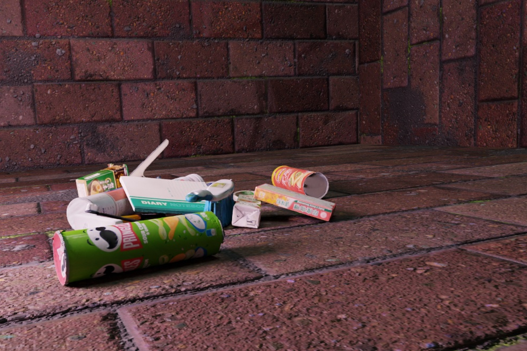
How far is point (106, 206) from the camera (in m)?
1.009
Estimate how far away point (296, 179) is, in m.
1.262
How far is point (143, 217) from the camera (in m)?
1.040
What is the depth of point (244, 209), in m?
0.949
